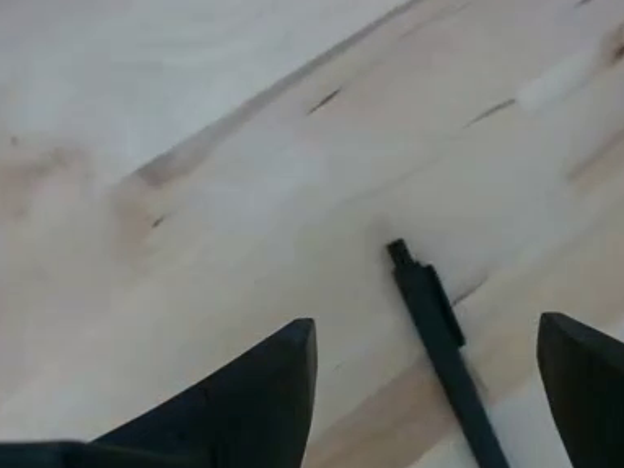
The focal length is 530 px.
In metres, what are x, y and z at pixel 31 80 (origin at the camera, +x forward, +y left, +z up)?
(0.176, 0.086, 0.047)

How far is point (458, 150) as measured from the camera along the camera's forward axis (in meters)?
0.176

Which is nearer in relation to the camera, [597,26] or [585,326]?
[585,326]

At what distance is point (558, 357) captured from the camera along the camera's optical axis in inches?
3.59

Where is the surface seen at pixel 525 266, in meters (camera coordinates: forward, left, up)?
(0.178, -0.075, -0.011)

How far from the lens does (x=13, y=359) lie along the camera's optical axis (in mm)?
180

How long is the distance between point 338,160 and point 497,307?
0.075 metres

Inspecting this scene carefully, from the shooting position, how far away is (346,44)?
0.175m

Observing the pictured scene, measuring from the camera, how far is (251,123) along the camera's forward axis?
176mm

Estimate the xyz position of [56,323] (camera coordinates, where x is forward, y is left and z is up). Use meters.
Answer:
(0.179, 0.081, -0.029)

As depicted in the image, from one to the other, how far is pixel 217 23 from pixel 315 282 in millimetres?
89

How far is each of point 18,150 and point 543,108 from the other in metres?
0.172

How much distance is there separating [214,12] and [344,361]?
0.399ft

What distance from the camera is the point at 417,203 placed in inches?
6.98

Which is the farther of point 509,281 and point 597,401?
point 509,281

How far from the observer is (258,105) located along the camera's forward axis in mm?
176

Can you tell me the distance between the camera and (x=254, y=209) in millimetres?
178

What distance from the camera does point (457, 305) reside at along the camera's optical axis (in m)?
0.179

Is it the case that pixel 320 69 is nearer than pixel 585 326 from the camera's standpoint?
No

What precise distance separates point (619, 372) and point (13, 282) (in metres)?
0.175

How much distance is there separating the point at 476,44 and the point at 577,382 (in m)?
0.128
